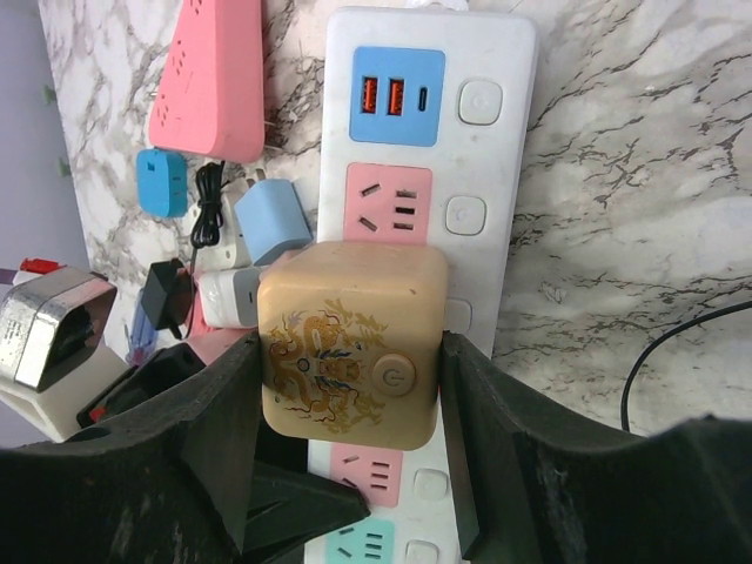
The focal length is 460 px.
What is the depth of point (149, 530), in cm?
6.6
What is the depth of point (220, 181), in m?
0.33
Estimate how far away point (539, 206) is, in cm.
19.4
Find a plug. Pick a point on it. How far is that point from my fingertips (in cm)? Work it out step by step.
Where the fingertips would meet: at (361, 345), depth: about 14.9 cm
Plug: at (347, 341), depth: about 13.4 cm
Ahead = object depth - fingertip depth = 13.4 - 14.9 = -1.5 cm
Right of the fingertips: about -0.4 cm
Down from the fingertips: about -0.3 cm
Total distance = sqrt(ahead^2 + right^2 + down^2) = sqrt((-1.5)^2 + (-0.4)^2 + (-0.3)^2) = 1.6 cm
